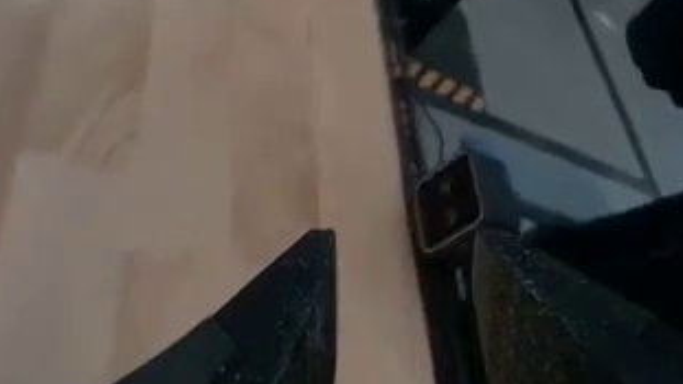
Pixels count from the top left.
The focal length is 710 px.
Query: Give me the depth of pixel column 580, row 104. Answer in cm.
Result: 285 cm
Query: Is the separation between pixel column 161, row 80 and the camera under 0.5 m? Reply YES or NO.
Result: YES
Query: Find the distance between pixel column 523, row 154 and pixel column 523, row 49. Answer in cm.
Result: 66 cm
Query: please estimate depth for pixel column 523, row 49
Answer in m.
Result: 2.84 m
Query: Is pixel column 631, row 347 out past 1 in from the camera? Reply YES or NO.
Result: YES
